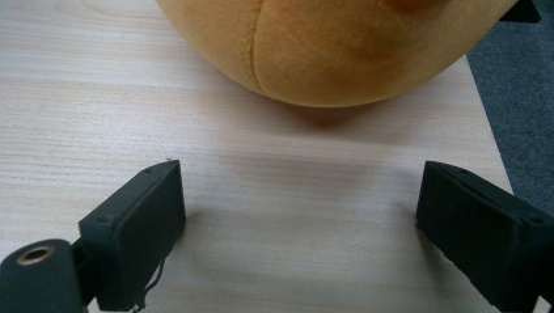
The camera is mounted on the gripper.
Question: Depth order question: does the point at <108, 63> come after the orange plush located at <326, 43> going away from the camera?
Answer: Yes

